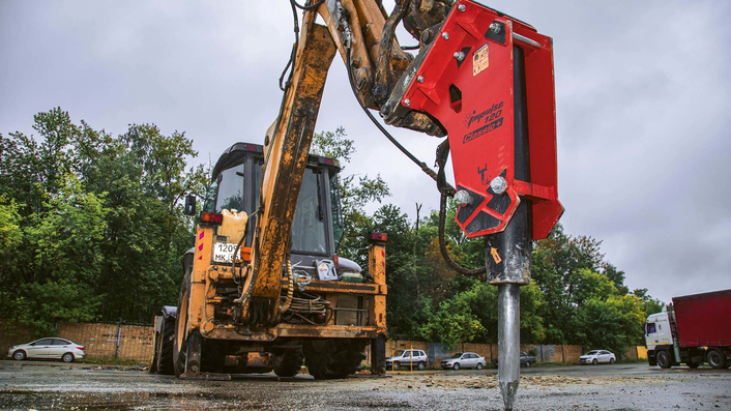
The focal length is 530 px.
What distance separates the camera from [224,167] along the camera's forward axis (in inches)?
314

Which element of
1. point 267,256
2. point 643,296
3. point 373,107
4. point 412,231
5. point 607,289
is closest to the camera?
point 373,107

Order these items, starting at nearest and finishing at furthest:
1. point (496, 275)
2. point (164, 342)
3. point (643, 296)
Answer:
1. point (496, 275)
2. point (164, 342)
3. point (643, 296)

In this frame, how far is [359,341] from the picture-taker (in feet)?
23.0

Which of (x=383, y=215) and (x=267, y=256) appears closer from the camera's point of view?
(x=267, y=256)

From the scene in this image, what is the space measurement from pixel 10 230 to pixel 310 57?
80.4 ft

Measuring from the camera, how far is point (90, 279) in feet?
91.2

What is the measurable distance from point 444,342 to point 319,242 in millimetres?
24198

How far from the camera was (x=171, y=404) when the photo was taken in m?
3.64

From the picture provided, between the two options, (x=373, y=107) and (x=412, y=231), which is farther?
(x=412, y=231)

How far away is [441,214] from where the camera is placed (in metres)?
2.94

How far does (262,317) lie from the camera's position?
239 inches

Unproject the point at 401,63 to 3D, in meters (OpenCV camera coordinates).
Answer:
(0.24, -0.96, 3.56)

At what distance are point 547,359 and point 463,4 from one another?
3834 centimetres

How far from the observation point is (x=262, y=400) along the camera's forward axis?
13.5 feet

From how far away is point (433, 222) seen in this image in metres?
46.6

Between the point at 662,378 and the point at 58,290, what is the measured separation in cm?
2403

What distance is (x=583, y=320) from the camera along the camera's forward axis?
41438mm

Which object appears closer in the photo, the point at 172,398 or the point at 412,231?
the point at 172,398

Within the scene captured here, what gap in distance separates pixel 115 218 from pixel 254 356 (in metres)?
23.1

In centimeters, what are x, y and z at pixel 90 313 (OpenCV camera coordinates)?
(-1314, 515, 2514)

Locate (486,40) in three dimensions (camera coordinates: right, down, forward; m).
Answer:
(0.62, -0.85, 2.72)

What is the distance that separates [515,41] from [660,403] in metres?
3.62
